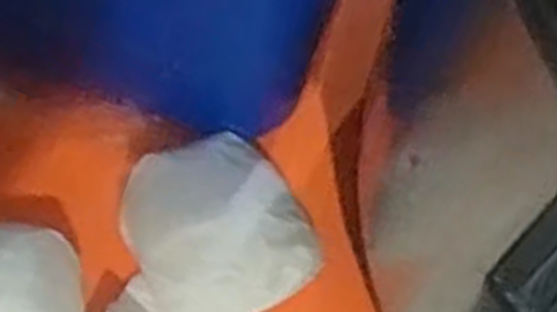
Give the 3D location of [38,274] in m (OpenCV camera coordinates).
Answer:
(-0.107, 0.053, 0.513)

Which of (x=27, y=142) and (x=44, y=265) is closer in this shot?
(x=44, y=265)

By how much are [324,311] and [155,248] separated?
8.8cm

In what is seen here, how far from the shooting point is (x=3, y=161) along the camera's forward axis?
0.568 metres

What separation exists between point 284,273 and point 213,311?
0.036 m

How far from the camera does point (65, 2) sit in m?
0.555

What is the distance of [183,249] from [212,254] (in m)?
0.014

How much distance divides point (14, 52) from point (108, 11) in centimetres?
4.9

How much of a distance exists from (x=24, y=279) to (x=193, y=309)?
0.076 metres

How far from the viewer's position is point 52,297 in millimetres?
514

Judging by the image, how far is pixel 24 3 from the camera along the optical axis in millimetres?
552

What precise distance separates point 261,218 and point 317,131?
3.22 inches

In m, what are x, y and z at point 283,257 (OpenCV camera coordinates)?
(0.002, 0.046, 0.525)

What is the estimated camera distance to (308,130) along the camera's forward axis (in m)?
0.591

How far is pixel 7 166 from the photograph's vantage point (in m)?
0.568

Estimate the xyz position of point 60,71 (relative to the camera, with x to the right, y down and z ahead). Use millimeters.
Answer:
(-106, -41, 565)

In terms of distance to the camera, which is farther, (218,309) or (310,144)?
(310,144)

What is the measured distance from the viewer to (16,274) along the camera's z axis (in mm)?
511

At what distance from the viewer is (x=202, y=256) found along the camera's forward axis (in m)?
0.514

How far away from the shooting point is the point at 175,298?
0.520 meters
